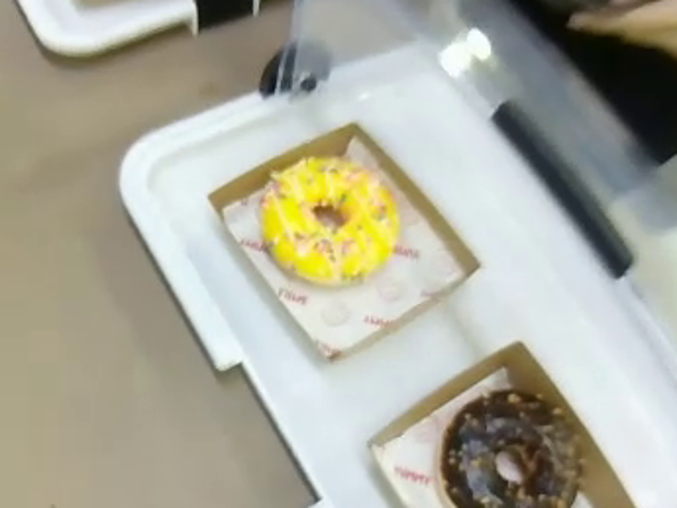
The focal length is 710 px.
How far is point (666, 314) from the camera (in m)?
0.28
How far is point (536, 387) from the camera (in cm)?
43.3
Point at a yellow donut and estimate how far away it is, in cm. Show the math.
Location: (328, 212)
Endpoints: (261, 220), (397, 220)
Size in pixels = 397 - 261 = 136 px
Real size ≈ 9.2 cm
Depth = focal length × real size / size in pixels = 710 × 9.2 / 136 = 48.0 cm
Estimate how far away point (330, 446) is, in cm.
43.3
